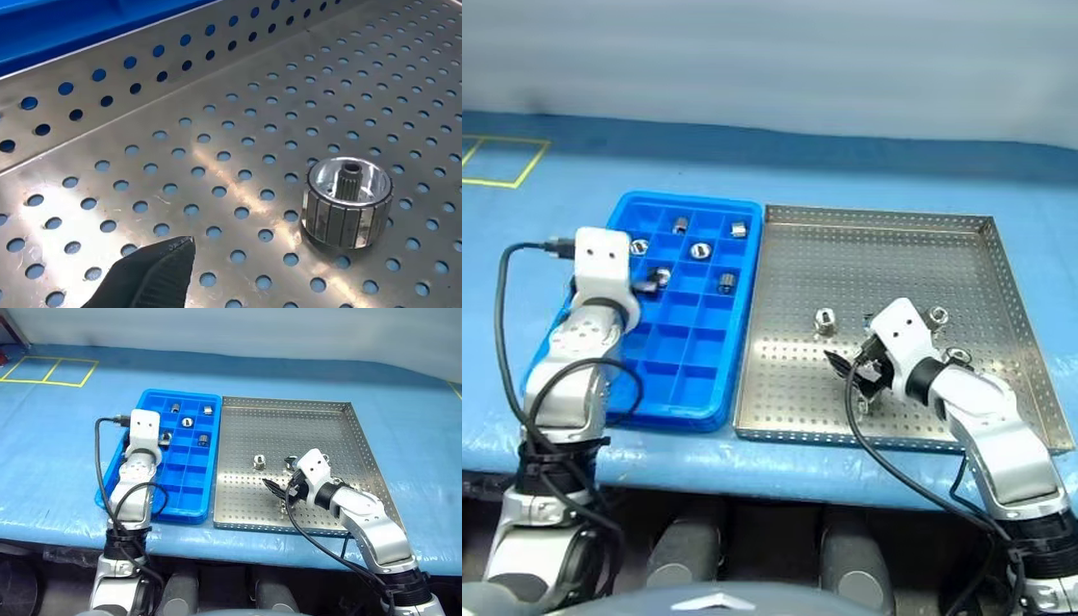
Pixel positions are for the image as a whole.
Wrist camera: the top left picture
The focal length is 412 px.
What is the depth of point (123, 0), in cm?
20.5
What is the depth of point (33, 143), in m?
0.20
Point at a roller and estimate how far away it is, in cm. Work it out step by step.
Pixel: (348, 203)
Opposite edges: (304, 196), (388, 210)
Span in the image = √((388 − 304)² + (210 − 196)²) = 85 px
True span ≈ 3.7 cm
Distance from the camera = focal length × true span ÷ span in the image = 412 × 3.7 ÷ 85 = 17.9 cm
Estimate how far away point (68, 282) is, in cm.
16.6
